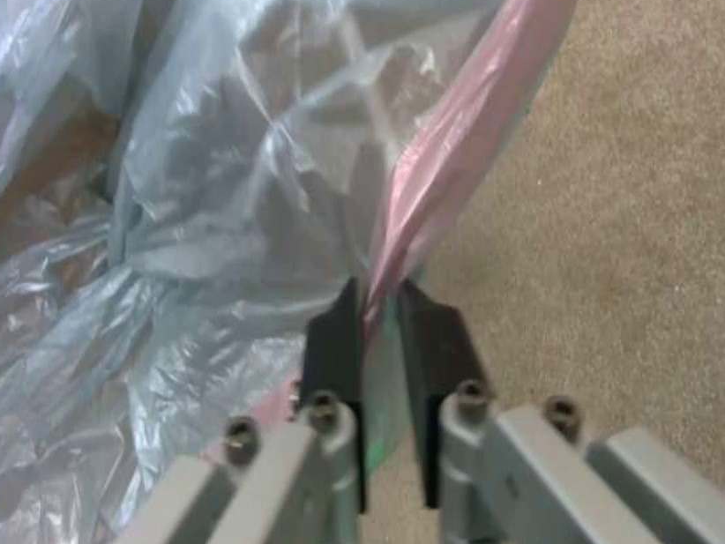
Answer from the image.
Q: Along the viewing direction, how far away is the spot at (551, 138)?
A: roughly 47.1 centimetres
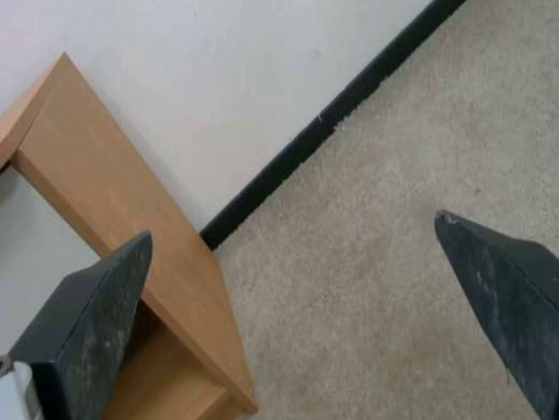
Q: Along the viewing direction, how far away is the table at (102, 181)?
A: roughly 45.7 centimetres
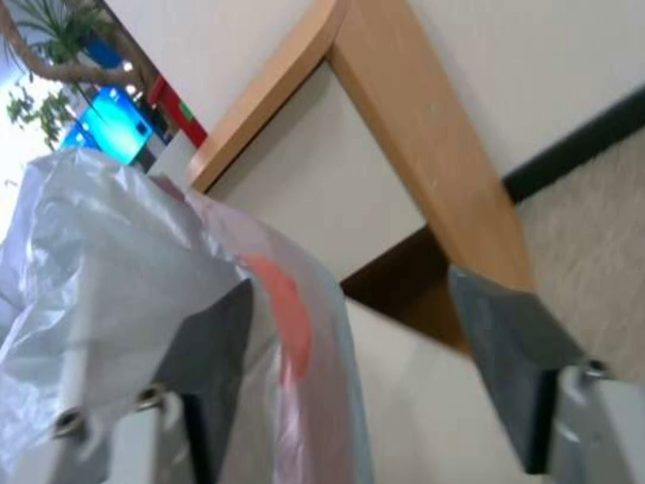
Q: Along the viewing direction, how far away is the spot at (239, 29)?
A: roughly 68.7 centimetres
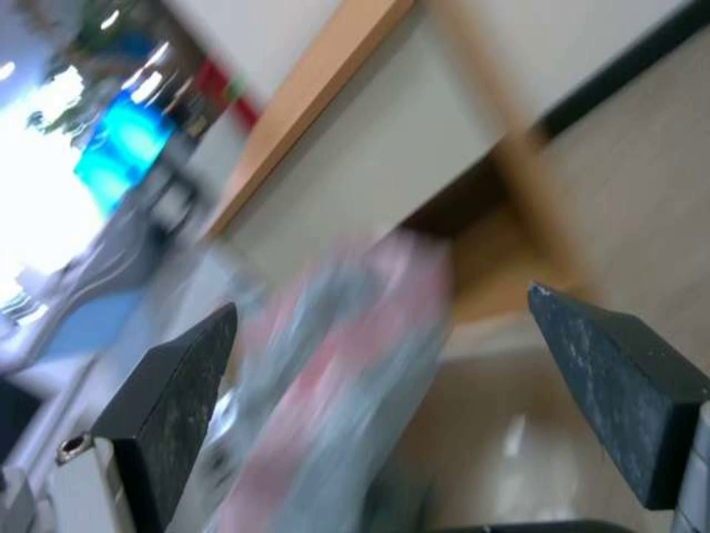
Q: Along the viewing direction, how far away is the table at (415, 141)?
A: roughly 43.4 centimetres
